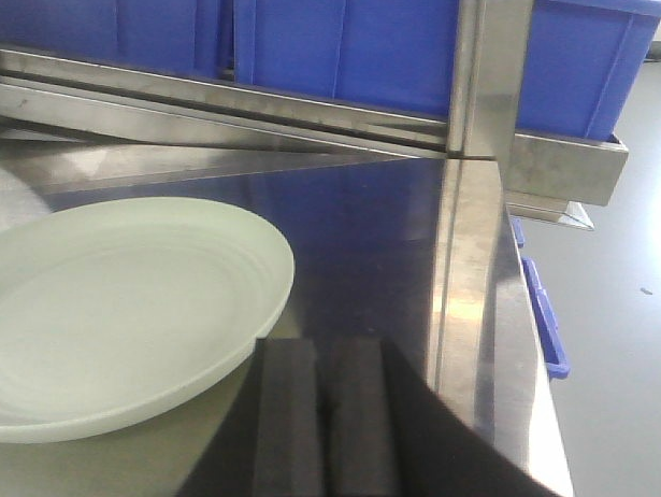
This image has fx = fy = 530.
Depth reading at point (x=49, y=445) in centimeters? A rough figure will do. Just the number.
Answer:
25
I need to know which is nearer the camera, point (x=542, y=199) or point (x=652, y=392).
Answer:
point (x=542, y=199)
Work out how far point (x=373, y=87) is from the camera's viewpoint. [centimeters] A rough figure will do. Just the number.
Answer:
61
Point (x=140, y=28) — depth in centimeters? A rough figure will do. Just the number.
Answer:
67
